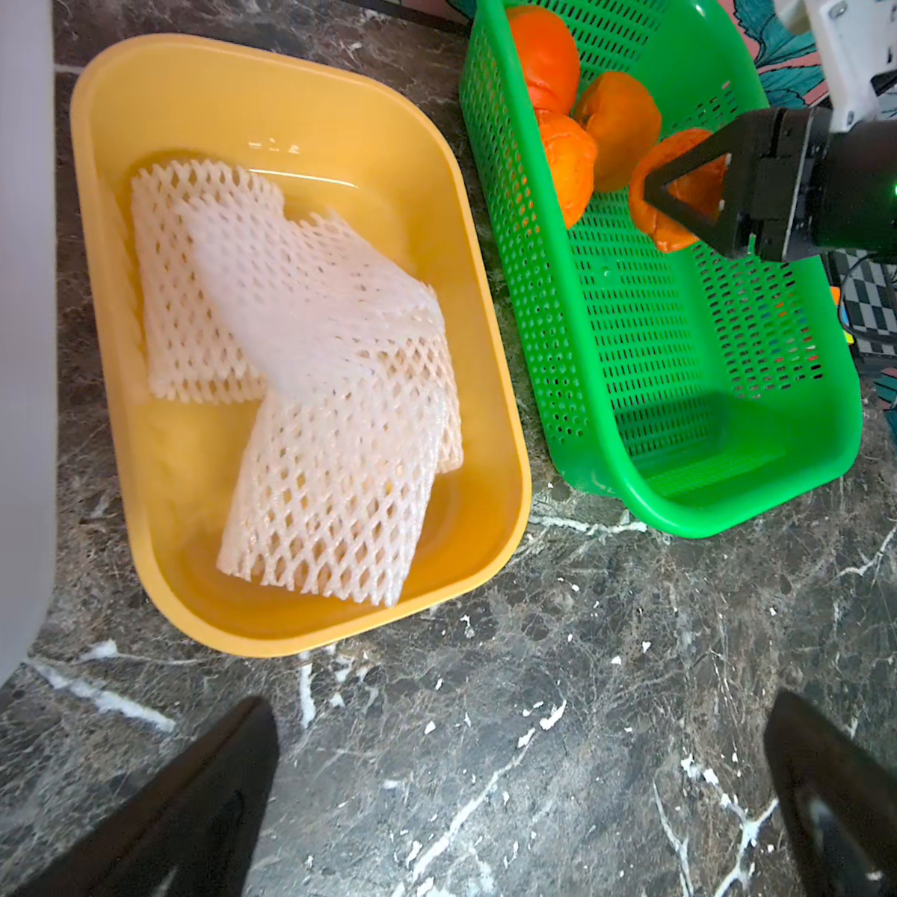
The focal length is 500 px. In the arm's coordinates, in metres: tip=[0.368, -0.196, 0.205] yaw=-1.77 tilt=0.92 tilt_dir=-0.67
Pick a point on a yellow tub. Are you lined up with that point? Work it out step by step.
Yellow tub: pixel (307, 100)
Going straight down, the gripper lands at: (322, 655)
Error right in the picture ≈ -0.045 m
Error up in the picture ≈ 0.248 m
Picture right, in the arm's axes = (cos(yaw), sin(yaw)) = (cos(-1.77), sin(-1.77)) = (-0.198, -0.980)
Picture up, in the arm's axes = (-sin(yaw), cos(yaw)) = (0.980, -0.198)
Move = error right * picture right + error up * picture up = -0.045 * (-0.198, -0.980) + 0.248 * (0.980, -0.198) = (0.252, -0.005) m
Target = tip + move = (0.368, -0.196) + (0.252, -0.005) = (0.620, -0.201) m
Length of the move = sqrt(0.252^2 + (-0.005)^2) = 0.252 m
Lined up (within 0.02 m)? 0.252 >= 0.02, so no
